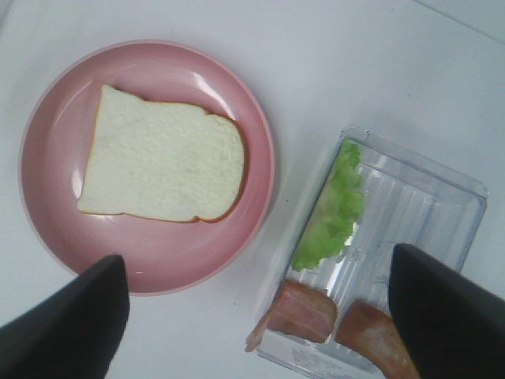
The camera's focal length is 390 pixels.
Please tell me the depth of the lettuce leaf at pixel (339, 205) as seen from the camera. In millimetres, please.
285 mm.
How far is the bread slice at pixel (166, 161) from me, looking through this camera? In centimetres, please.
32.6 cm.
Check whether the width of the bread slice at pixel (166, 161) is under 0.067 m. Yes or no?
No.
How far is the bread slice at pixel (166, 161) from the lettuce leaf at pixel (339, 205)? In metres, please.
0.144 m.
